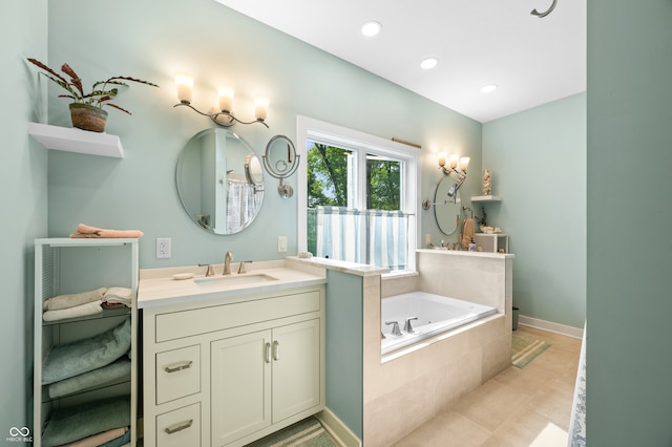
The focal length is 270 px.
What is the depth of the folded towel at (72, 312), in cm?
124.0
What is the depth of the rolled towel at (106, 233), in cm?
130.5
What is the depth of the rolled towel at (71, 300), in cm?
130.7
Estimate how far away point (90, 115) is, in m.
1.334
